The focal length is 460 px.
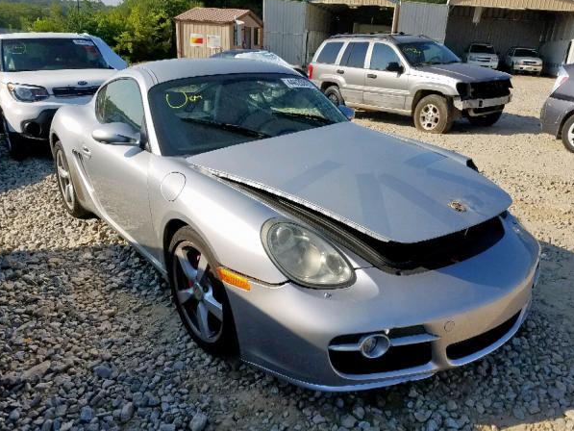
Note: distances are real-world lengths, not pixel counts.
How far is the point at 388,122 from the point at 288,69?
6692 mm

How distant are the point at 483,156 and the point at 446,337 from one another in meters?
5.80

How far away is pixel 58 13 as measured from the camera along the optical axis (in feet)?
109

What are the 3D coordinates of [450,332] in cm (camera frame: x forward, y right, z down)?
(202, 73, 52)

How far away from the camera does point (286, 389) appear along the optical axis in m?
2.39

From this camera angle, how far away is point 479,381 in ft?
7.96

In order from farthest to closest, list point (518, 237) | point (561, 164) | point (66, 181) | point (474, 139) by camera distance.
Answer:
point (474, 139) > point (561, 164) > point (66, 181) > point (518, 237)

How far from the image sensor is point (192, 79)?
3226mm

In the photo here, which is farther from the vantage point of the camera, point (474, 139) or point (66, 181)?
point (474, 139)

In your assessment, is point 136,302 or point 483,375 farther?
point 136,302

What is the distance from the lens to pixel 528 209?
16.2ft

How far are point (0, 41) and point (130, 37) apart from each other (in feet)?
79.2

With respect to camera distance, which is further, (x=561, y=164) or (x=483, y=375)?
(x=561, y=164)

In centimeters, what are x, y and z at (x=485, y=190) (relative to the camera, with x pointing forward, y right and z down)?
(255, 111, -14)

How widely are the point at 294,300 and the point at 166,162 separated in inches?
50.7

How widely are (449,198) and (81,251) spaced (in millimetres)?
3035

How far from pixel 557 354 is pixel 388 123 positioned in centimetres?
779

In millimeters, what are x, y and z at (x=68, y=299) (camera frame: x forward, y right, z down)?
(3223, -1529, 590)

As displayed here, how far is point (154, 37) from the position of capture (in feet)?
96.4

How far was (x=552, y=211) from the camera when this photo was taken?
4902 millimetres

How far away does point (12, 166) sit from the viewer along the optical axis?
623 centimetres

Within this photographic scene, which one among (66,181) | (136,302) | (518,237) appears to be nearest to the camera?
(518,237)

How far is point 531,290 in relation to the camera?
247 centimetres
